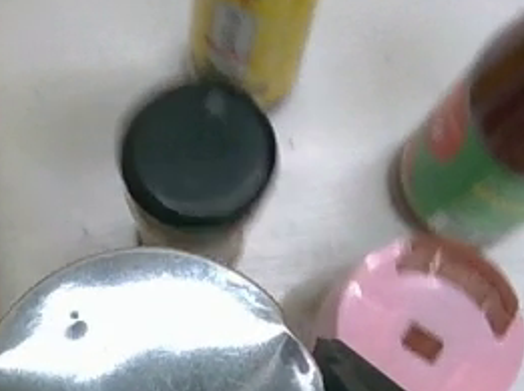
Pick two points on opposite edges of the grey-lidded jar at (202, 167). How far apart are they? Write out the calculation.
Physical span ≈ 3.9 cm
Edge pixels: (121, 147), (269, 184)
Apparent span = sqrt((269 - 121)^2 + (184 - 147)^2) = 153 px
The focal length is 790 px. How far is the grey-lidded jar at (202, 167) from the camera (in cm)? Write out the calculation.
Distance from the camera = focal length * physical span / apparent span = 790 * 3.9 / 153 = 20.1 cm
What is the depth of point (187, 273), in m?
0.12
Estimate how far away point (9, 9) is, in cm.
31.9
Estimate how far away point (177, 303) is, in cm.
12.0
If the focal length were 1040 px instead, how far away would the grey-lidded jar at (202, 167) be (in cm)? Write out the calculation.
Distance from the camera = focal length * physical span / apparent span = 1040 * 3.9 / 153 = 26.5 cm
